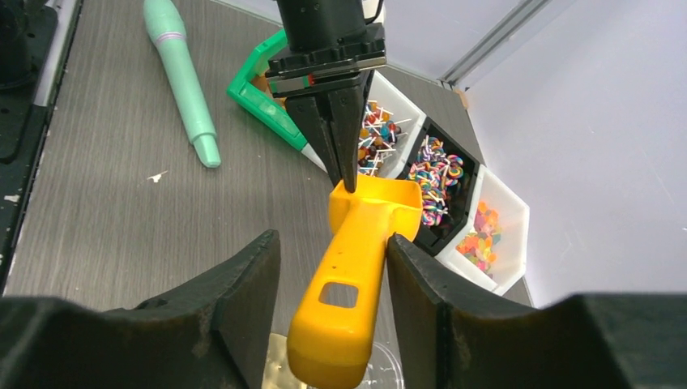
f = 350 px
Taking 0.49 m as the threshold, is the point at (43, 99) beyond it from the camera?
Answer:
No
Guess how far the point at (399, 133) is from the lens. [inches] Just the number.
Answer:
22.4
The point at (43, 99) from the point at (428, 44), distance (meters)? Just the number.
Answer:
0.690
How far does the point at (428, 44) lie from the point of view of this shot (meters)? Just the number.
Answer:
0.768
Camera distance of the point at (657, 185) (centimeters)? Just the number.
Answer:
50.9
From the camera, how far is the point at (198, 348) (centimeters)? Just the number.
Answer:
6.0
